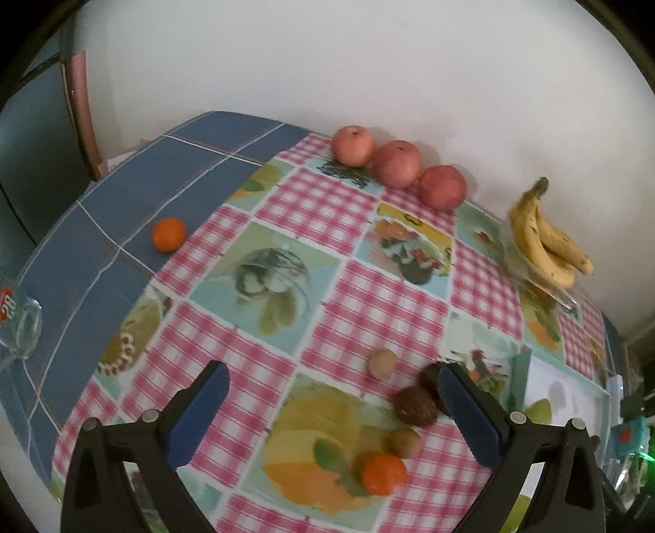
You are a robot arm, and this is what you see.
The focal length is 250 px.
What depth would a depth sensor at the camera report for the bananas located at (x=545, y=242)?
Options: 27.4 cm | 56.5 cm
27.4 cm
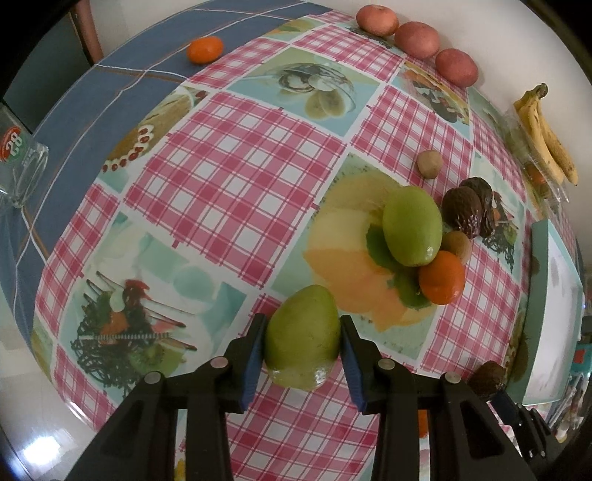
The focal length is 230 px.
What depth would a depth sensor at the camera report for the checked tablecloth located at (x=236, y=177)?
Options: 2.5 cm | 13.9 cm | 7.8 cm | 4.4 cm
13.9 cm
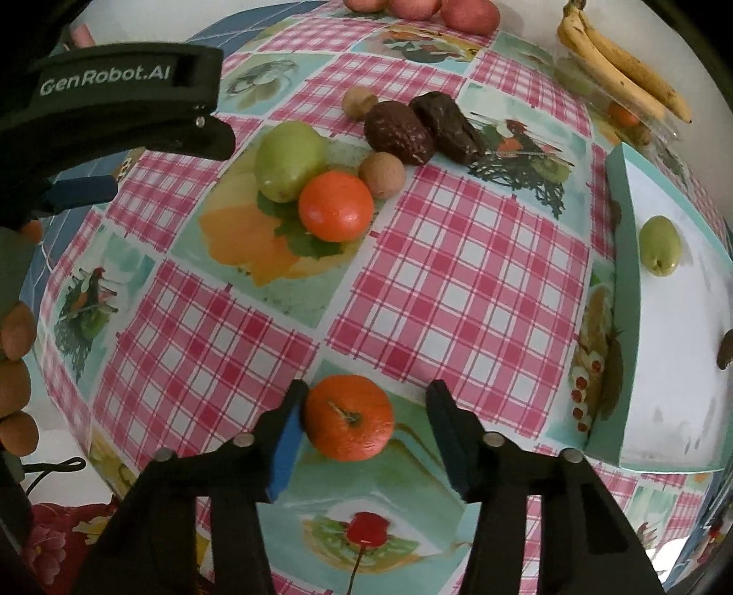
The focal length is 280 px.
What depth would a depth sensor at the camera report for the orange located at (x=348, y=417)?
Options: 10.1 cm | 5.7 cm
10.1 cm
